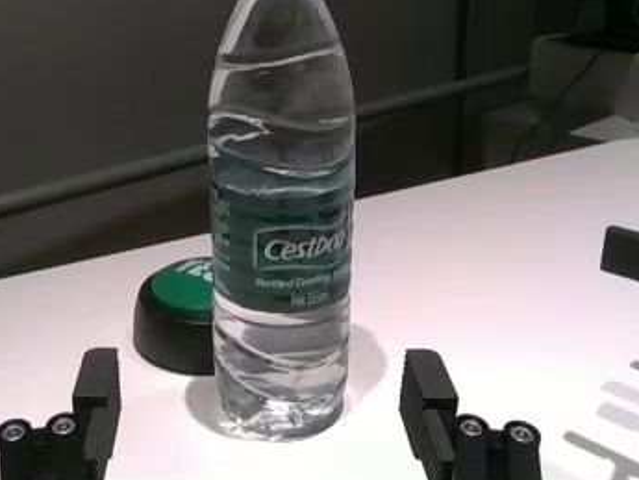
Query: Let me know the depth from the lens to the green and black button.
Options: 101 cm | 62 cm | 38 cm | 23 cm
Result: 38 cm
